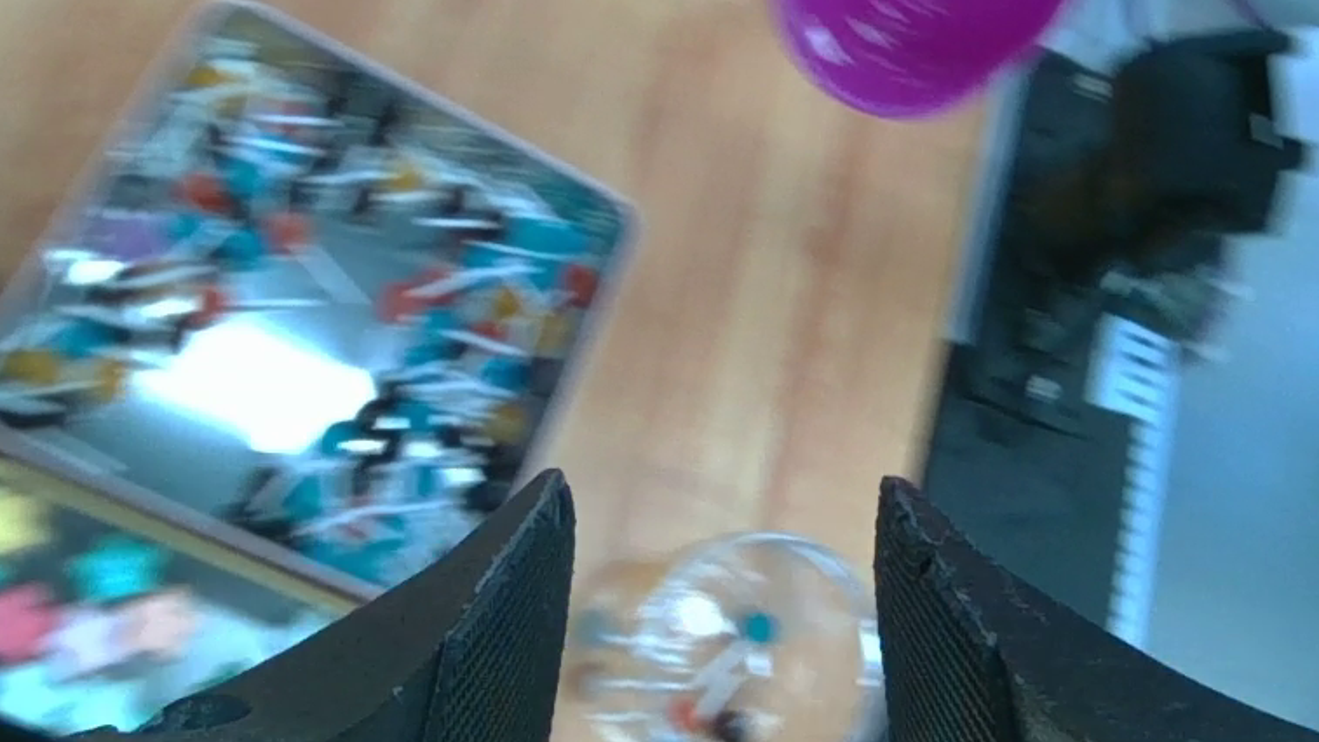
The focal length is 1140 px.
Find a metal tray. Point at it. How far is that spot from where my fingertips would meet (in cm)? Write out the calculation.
Where the fingertips would meet: pixel (721, 503), depth ≈ 14.9 cm
Metal tray: pixel (288, 333), depth ≈ 41.9 cm
Ahead = object depth - fingertip depth = 41.9 - 14.9 = 27.0 cm
Right of the fingertips ≈ -16.2 cm
Down from the fingertips ≈ -2.8 cm
Distance = √(ahead² + right² + down²) = √(27.0² + (-16.2)² + (-2.8)²) = 31.6 cm
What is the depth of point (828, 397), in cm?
50.8
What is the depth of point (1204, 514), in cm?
56.9
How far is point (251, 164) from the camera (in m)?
0.420
